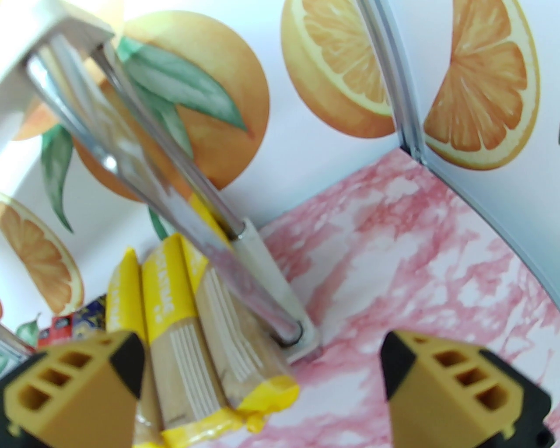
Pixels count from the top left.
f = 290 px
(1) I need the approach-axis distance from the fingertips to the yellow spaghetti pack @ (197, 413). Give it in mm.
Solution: approximately 37 millimeters
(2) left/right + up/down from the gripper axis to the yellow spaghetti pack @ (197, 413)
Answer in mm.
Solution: left 56 millimeters, down 151 millimeters
